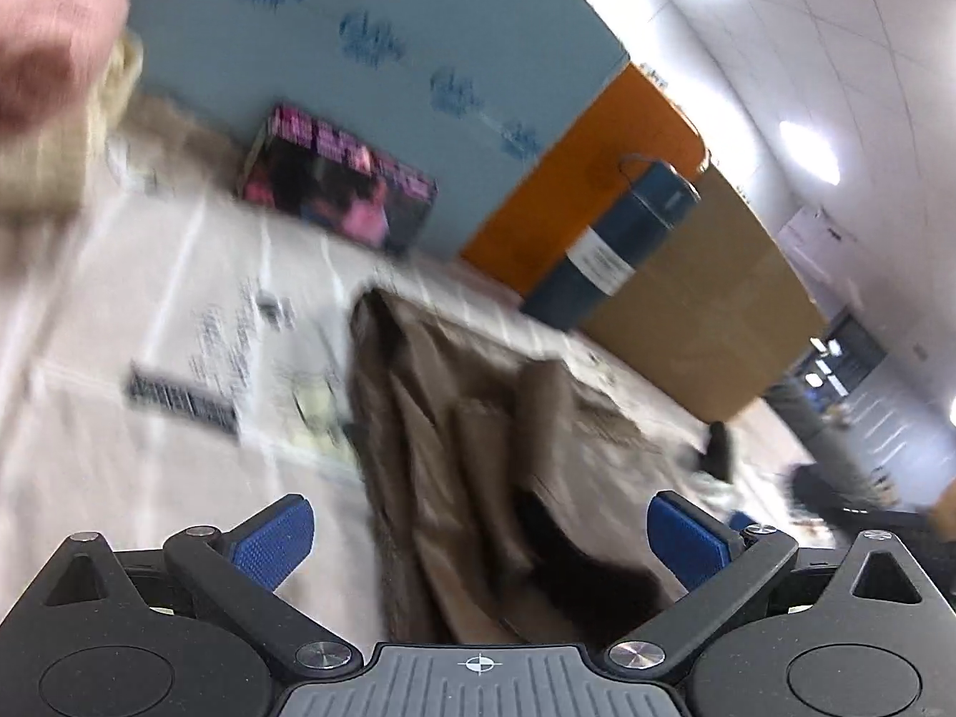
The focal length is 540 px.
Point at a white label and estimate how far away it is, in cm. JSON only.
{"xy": [601, 262], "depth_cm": 52.5}
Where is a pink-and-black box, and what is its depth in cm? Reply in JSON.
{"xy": [337, 184], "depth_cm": 36.6}
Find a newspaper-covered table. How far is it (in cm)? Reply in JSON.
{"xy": [122, 321], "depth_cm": 17.9}
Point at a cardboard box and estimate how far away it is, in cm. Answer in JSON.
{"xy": [703, 299], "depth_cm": 67.8}
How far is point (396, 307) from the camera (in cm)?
27.2
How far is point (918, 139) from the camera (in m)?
2.203
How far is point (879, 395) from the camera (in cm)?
511.3
